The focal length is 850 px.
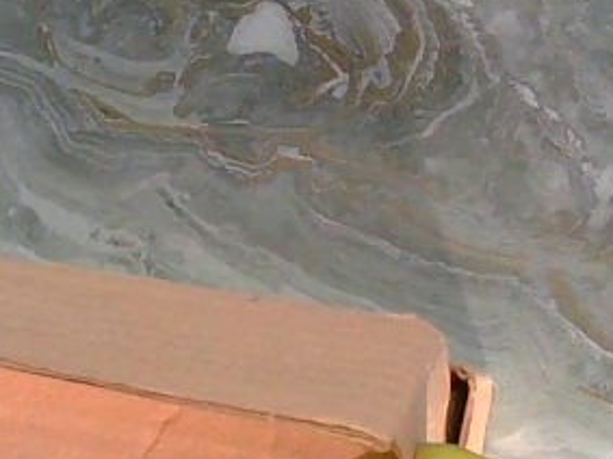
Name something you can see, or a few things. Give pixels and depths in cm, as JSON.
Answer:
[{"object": "box", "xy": [33, 403], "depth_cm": 11.5}]

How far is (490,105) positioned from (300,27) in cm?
6.0

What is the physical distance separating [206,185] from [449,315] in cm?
7.7

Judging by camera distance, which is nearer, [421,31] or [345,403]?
[345,403]

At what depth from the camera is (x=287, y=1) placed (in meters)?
0.244

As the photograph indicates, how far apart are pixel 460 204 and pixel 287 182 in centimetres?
4.8

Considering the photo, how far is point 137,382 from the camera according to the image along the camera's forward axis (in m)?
0.095

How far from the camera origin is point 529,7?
0.226 metres

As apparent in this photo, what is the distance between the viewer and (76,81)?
0.258 meters

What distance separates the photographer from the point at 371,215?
0.746ft

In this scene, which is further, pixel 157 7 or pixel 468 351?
pixel 157 7

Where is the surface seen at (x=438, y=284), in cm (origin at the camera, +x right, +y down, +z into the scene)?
(3.5, 1.4, 22.0)

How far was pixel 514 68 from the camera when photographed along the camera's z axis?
22.4cm

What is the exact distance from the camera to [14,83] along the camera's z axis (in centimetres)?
26.3

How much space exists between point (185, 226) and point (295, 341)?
0.469 feet

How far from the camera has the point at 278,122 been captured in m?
0.239

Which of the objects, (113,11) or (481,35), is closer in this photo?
(481,35)

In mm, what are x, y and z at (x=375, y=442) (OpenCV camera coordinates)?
(7, 21, 86)
